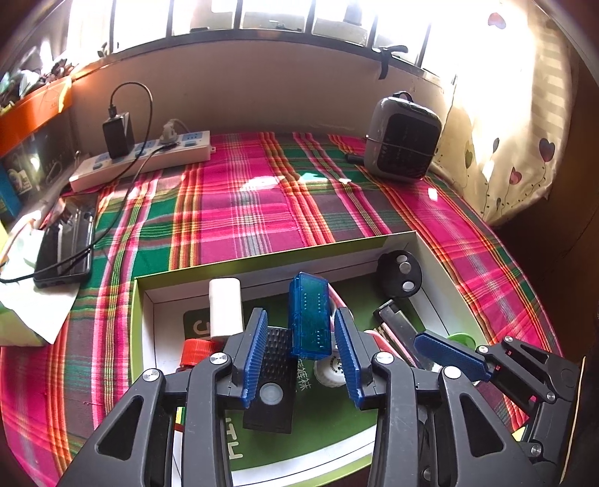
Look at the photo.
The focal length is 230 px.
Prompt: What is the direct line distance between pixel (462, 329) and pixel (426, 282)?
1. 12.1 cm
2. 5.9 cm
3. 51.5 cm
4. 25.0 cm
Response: 2

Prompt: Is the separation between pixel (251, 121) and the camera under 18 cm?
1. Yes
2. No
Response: 2

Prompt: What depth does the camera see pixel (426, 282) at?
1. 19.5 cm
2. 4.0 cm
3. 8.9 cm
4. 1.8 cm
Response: 1

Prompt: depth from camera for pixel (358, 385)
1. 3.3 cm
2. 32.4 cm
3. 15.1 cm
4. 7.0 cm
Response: 4

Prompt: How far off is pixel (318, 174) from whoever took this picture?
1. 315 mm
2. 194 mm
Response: 1

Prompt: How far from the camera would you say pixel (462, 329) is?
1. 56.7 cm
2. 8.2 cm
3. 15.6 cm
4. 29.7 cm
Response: 3

